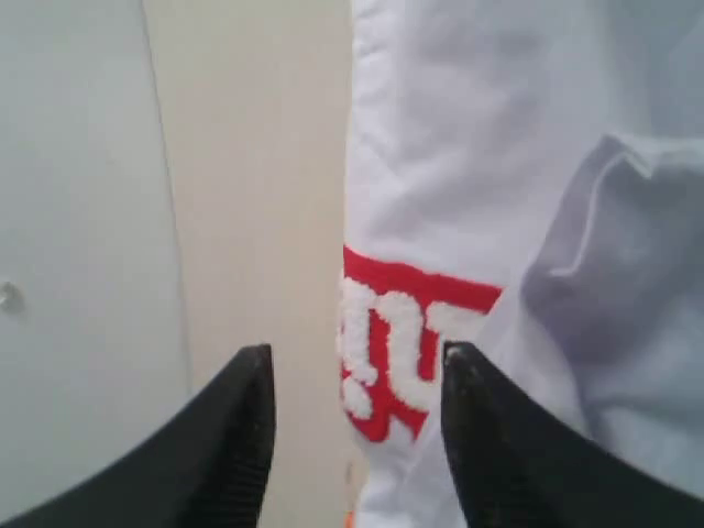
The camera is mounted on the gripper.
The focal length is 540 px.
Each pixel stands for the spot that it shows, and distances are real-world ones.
Question: Report the point-to-point distance between the spot at [90, 293] and the spot at [132, 281].
Answer: It comes to 32mm.

Question: Could you check if the spot at [162, 298] is closer to the camera than 790mm?
Answer: yes

Question: Depth estimate for the spot at [23, 22], please.
Answer: That's 361mm.

Question: From where this photo was taken, how far away is the spot at [57, 309]?
Answer: Somewhere near 388mm.

